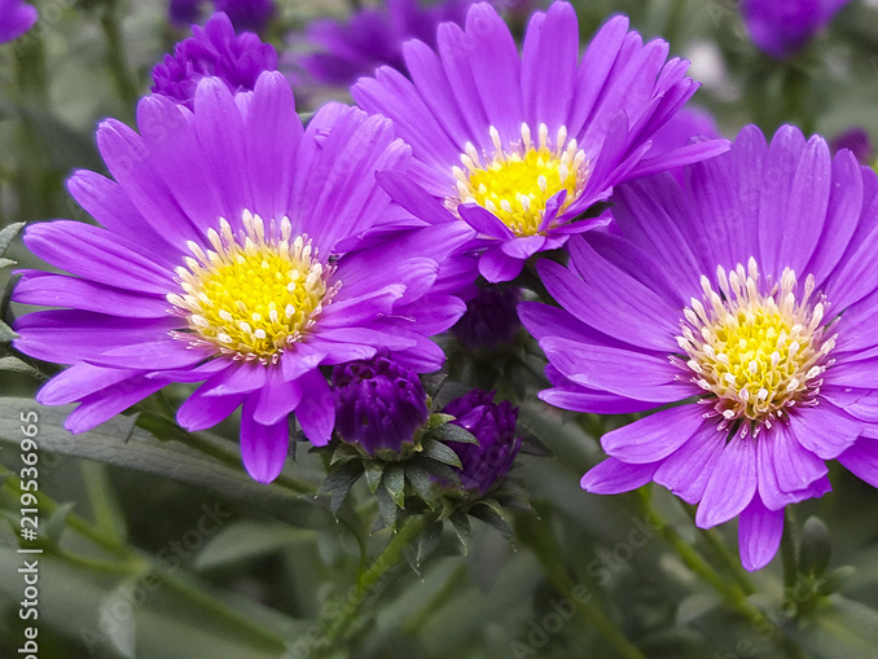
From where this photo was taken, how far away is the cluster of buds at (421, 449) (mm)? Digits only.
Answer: 115
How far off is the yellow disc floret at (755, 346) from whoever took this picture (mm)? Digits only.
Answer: 127
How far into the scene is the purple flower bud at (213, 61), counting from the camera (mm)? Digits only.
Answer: 123
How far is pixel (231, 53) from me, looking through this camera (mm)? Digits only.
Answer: 124
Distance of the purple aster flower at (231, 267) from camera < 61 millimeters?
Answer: No
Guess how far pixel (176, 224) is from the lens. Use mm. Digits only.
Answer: 123
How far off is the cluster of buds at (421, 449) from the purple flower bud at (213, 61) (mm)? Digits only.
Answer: 35
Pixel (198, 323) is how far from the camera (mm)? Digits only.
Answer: 121
